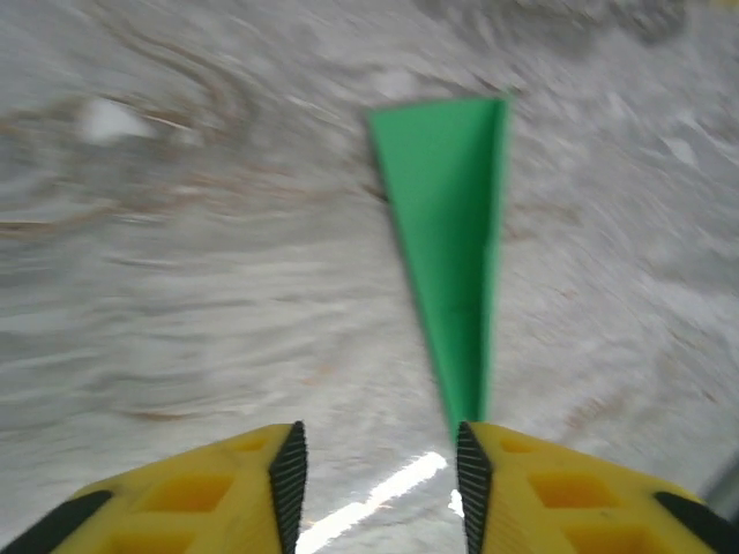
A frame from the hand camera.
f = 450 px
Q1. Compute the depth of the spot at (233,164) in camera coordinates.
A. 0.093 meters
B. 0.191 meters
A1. B

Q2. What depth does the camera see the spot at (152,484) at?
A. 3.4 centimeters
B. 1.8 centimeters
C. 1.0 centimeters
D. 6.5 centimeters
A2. D

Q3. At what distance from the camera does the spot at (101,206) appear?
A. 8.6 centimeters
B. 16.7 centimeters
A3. B

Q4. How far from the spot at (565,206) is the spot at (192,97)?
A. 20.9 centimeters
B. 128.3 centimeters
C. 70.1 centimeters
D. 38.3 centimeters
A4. A

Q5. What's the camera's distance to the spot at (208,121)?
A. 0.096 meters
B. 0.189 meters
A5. B

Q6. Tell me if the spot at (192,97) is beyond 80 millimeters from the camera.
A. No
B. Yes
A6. B

